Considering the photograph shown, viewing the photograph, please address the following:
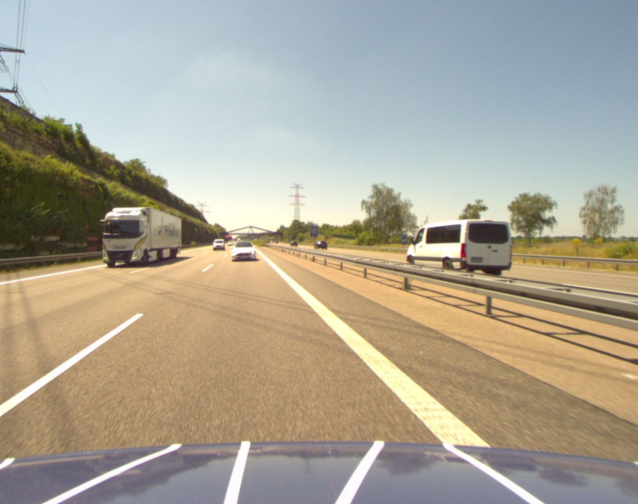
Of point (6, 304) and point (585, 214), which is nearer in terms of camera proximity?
point (6, 304)

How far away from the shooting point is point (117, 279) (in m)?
16.1

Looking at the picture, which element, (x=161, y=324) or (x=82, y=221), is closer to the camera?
(x=161, y=324)

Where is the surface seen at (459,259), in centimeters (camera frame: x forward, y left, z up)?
(1664, -518, -29)

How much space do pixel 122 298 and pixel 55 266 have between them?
17349 mm

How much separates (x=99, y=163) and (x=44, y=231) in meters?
32.0

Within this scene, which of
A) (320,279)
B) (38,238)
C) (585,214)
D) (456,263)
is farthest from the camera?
(585,214)

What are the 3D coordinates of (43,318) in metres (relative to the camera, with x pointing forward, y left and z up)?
(7.84, 6.20, -1.51)

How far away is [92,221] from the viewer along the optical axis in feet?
126

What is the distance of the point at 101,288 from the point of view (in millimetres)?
13061

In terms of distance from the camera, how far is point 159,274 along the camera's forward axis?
18.9 metres

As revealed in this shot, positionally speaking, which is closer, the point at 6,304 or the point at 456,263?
the point at 6,304

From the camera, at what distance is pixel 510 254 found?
45.1ft

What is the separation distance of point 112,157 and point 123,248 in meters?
52.5

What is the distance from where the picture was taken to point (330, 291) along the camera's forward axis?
12320 millimetres

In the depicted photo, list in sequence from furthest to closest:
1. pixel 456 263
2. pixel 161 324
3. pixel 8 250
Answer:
pixel 8 250, pixel 456 263, pixel 161 324

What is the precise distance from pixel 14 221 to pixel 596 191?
280 feet

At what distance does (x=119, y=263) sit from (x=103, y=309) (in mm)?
15549

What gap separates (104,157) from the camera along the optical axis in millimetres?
60345

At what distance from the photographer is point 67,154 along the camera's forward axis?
4520 cm

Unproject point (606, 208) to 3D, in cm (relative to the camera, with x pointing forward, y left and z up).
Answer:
(7644, -4655, 740)

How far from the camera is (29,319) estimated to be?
780 centimetres

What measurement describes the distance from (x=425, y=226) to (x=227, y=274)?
69600 mm
